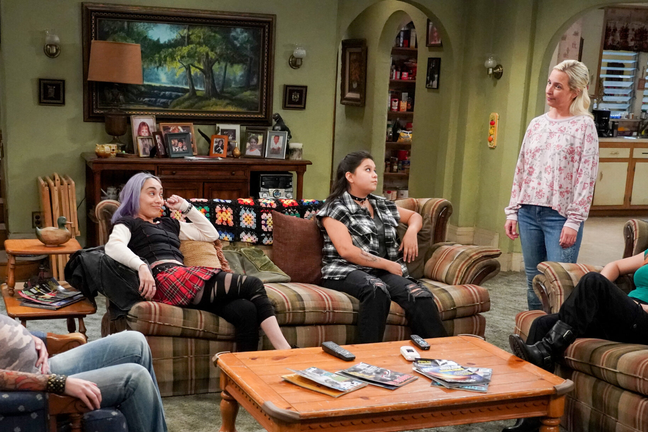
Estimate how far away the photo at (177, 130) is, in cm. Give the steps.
Opposite edges: (159, 130), (194, 130)
Physical size ≈ 27.7 cm
Apparent size = 194 - 159 = 35 px
Focal length ≈ 900 px
Distance = focal length * physical size / apparent size = 900 * 27.7 / 35 = 712.3 cm
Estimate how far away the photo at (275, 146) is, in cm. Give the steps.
Opposite edges: (278, 130), (274, 158)
Physical size ≈ 22.1 cm
Apparent size = sqrt((278 - 274)^2 + (158 - 130)^2) = 28 px
Distance = focal length * physical size / apparent size = 900 * 22.1 / 28 = 710.4 cm
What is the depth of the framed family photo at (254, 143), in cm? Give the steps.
Opposite edges: (256, 126), (256, 156)
Physical size ≈ 23.7 cm
Apparent size = 156 - 126 = 30 px
Distance = focal length * physical size / apparent size = 900 * 23.7 / 30 = 711.0 cm
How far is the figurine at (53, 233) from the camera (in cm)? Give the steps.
Opposite edges: (35, 234), (66, 219)
Physical size ≈ 17.5 cm
Apparent size = sqrt((66 - 35)^2 + (234 - 219)^2) = 34 px
Distance = focal length * physical size / apparent size = 900 * 17.5 / 34 = 463.2 cm
